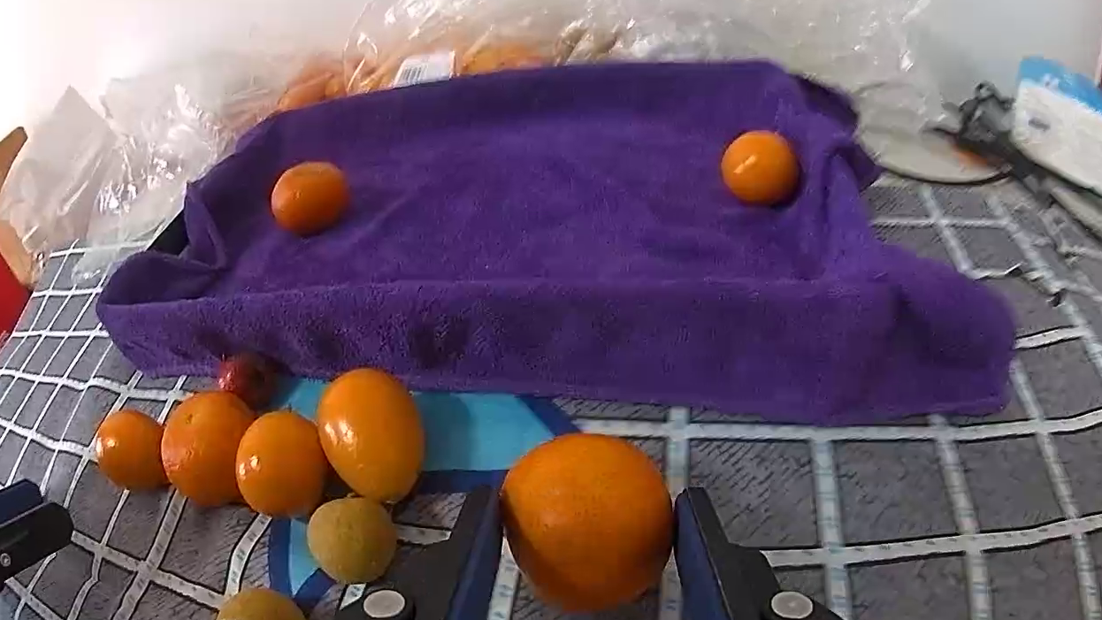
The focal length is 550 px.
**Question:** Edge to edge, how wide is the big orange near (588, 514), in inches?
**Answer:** 1.3 inches

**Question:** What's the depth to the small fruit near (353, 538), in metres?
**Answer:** 0.126 metres

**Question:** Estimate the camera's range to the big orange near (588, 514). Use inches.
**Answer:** 3.9 inches

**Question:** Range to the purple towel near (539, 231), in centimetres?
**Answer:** 22.3 centimetres

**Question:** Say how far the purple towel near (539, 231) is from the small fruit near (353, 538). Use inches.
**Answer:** 5.7 inches

